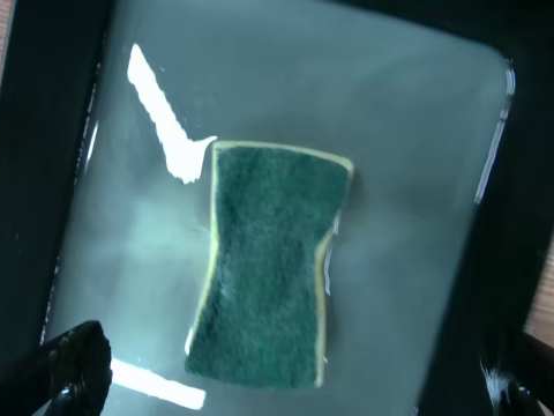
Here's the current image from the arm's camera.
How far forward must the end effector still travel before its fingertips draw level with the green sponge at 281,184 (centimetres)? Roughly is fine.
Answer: 5 centimetres
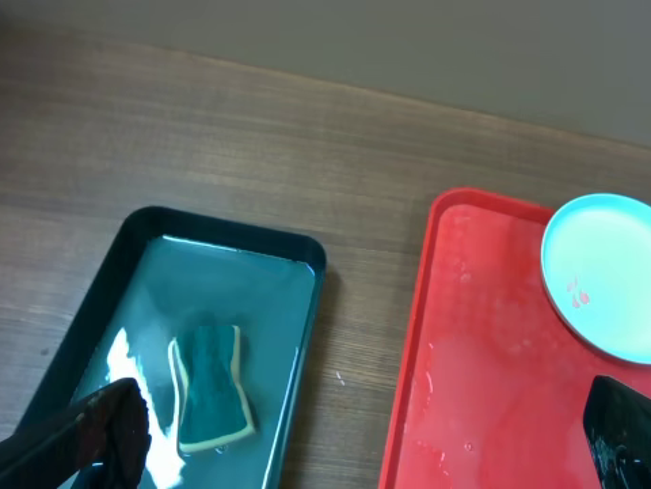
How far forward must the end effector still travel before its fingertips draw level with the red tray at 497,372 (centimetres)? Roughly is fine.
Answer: 24 centimetres
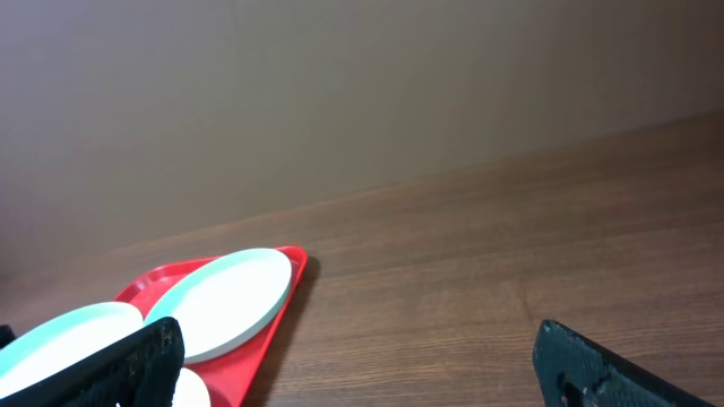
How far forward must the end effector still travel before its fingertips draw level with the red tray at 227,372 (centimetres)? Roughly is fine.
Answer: 18 centimetres
